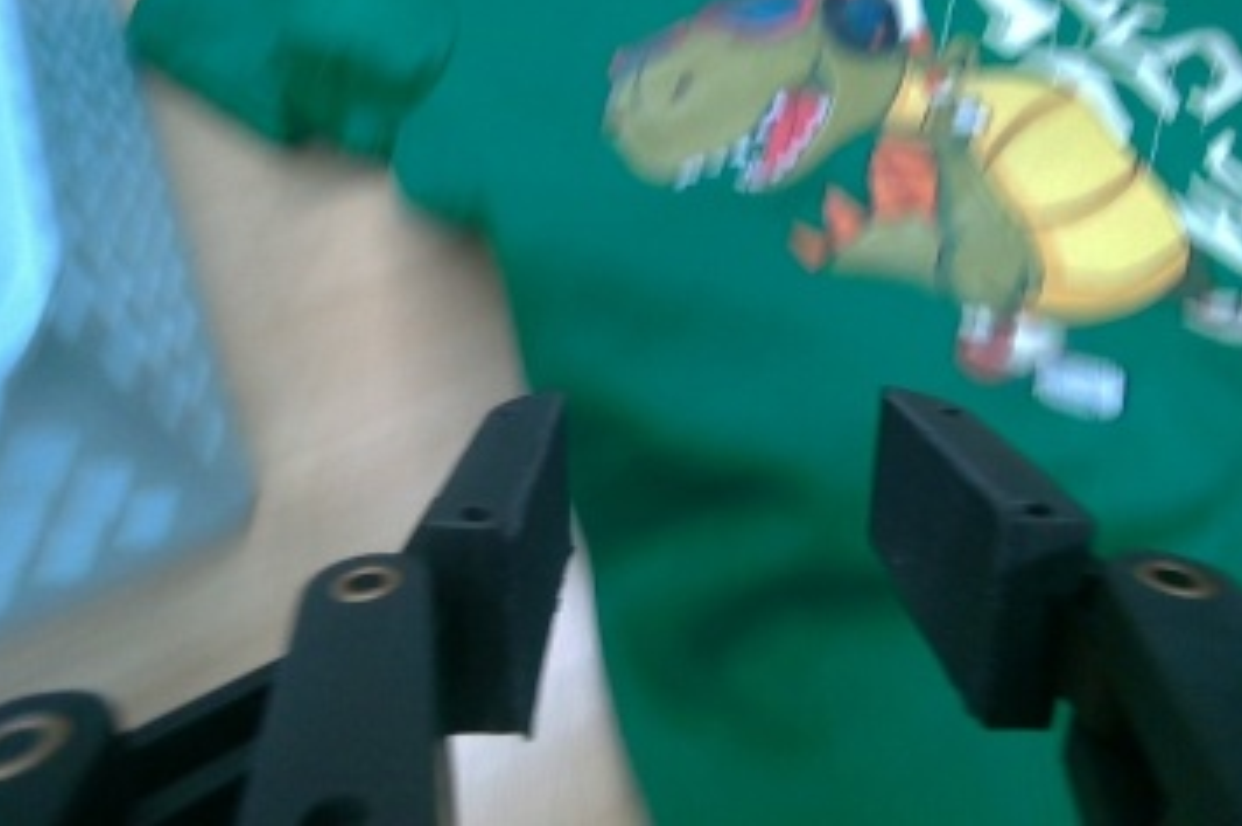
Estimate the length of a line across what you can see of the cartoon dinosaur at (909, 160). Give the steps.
Real span ≈ 16.4 cm
Edges: (680, 25), (1148, 301)
Span in pixels = √((1148 - 680)² + (301 - 25)²) = 543 px
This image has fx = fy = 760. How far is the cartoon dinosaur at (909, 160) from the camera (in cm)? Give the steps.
Depth = focal length × real span / span in pixels = 760 × 16.4 / 543 = 23.0 cm
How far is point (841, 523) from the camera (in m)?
0.172
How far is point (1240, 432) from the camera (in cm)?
18.4
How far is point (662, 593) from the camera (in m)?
0.165
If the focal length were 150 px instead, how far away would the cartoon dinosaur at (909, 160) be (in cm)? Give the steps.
Depth = focal length × real span / span in pixels = 150 × 16.4 / 543 = 4.5 cm
